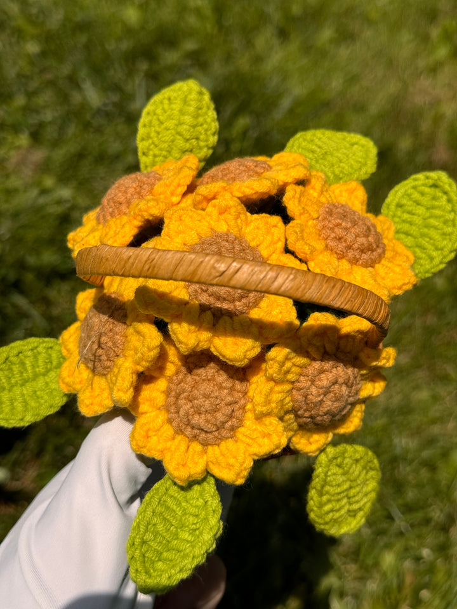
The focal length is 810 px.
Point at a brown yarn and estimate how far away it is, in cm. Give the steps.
Position in the image: (207, 399)
Endpoints: (198, 441), (214, 358)
Size in pixels = sqrt((214 - 198)^2 + (441 - 358)^2) = 85 px
Physical size ≈ 4.1 cm
Distance from the camera = focal length * physical size / size in pixels = 810 * 4.1 / 85 = 39.1 cm
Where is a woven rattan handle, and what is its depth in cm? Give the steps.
Position in the image: (233, 278)
Endpoints: (79, 253), (386, 304)
Size in pixels = sqrt((386 - 79)^2 + (304 - 253)^2) = 311 px
Physical size ≈ 12.9 cm
Distance from the camera = focal length * physical size / size in pixels = 810 * 12.9 / 311 = 33.6 cm
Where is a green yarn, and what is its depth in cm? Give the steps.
Position in the image: (172, 533)
Endpoints: (139, 590), (208, 474)
Size in pixels = sqrt((208 - 139)^2 + (590 - 474)^2) = 135 px
Physical size ≈ 6.4 cm
Distance from the camera = focal length * physical size / size in pixels = 810 * 6.4 / 135 = 38.4 cm
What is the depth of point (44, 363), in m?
0.440
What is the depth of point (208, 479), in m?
0.400
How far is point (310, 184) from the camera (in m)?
0.423
